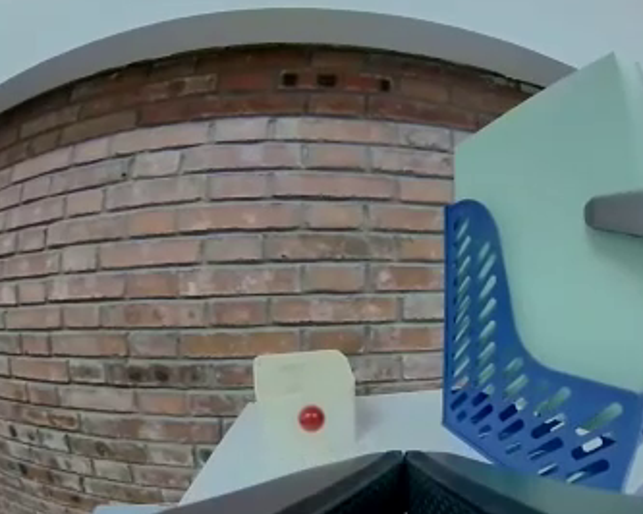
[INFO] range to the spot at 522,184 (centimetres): 23.9
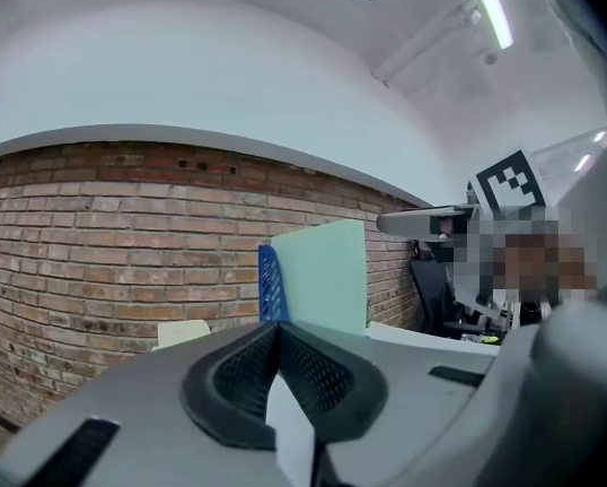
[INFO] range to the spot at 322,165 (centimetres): 70.7
